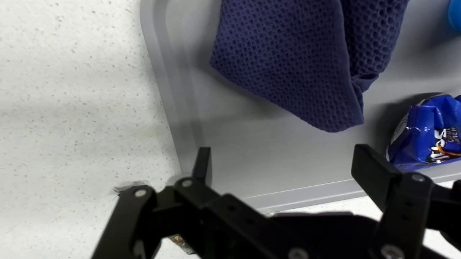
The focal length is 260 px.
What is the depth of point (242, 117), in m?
0.301
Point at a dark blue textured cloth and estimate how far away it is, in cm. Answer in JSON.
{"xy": [287, 57], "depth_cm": 22.6}
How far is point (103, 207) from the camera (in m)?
0.342
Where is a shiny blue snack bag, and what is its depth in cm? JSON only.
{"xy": [429, 137], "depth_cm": 27.9}
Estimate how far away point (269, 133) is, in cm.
31.4
